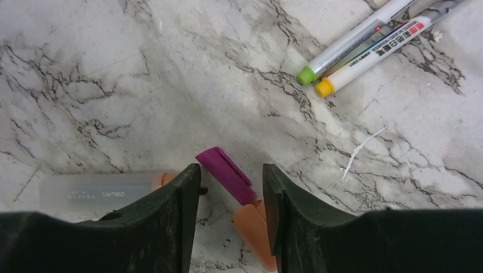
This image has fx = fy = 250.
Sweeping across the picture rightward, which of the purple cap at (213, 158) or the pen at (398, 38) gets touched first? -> the purple cap
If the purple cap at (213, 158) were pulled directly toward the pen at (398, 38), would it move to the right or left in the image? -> right
